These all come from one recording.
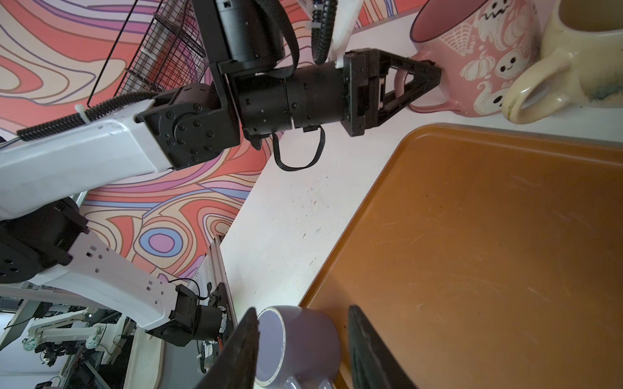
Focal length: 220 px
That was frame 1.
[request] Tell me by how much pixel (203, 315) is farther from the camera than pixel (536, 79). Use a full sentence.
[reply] The extra depth of pixel (203, 315) over pixel (536, 79) is 289 millimetres.
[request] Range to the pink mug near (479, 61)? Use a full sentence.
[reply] From the look of it, the pink mug near (479, 61) is 201 millimetres from the camera.
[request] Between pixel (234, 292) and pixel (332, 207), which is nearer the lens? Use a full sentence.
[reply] Of pixel (234, 292) and pixel (332, 207), the one nearer the lens is pixel (332, 207).
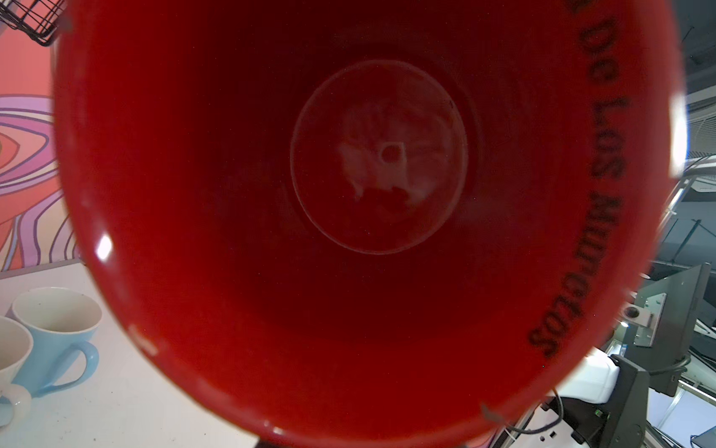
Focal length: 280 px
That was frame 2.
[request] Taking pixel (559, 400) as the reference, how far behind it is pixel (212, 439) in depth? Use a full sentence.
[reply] Pixel (212, 439) is farther from the camera than pixel (559, 400) by 112 millimetres.
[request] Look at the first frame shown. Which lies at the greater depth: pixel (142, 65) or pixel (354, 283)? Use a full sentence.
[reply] Of pixel (142, 65) and pixel (354, 283), the one sitting further away is pixel (142, 65).
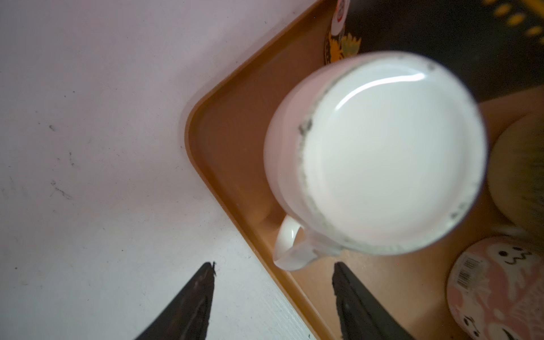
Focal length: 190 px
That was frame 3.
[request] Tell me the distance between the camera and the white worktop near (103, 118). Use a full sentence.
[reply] Relative to the camera, the white worktop near (103, 118) sits at a depth of 159 millimetres.
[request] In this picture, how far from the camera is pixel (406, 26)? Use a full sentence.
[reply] From the look of it, pixel (406, 26) is 71 millimetres from the camera.
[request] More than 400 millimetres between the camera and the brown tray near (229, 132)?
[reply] no
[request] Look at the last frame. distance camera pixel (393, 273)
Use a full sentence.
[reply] The distance between the camera and pixel (393, 273) comes out to 161 millimetres.
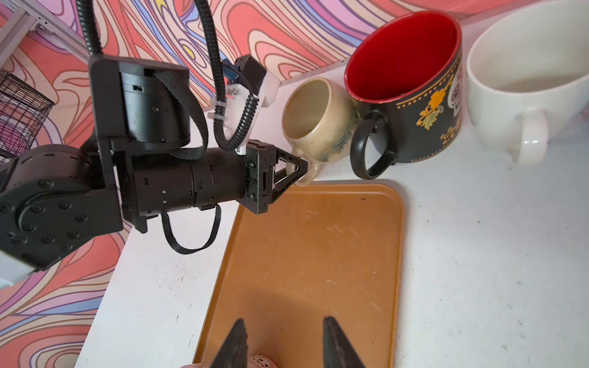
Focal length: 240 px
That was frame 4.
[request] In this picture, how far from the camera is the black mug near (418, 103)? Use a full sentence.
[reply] Looking through the camera, the black mug near (418, 103) is about 224 millimetres away.
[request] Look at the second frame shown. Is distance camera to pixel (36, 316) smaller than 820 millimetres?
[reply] yes
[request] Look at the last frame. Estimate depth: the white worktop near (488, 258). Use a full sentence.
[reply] The distance from the camera to the white worktop near (488, 258) is 233 millimetres.
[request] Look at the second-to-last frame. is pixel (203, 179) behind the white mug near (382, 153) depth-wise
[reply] yes
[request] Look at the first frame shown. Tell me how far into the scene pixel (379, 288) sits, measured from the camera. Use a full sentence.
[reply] The z-distance from the camera to pixel (379, 288) is 268 millimetres.
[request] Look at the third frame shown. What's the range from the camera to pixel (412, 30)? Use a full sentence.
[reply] The distance from the camera to pixel (412, 30) is 69 millimetres.
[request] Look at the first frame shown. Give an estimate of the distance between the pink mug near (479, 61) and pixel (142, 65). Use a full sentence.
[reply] The direct distance between the pink mug near (479, 61) and pixel (142, 65) works out to 629 millimetres.
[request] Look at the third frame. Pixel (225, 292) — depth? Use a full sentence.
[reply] Looking through the camera, pixel (225, 292) is about 168 millimetres away.
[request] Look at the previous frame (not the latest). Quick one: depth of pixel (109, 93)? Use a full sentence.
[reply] The photo places pixel (109, 93) at a depth of 158 millimetres.
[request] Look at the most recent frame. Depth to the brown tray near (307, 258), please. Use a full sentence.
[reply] The distance between the lens and the brown tray near (307, 258) is 323 millimetres.
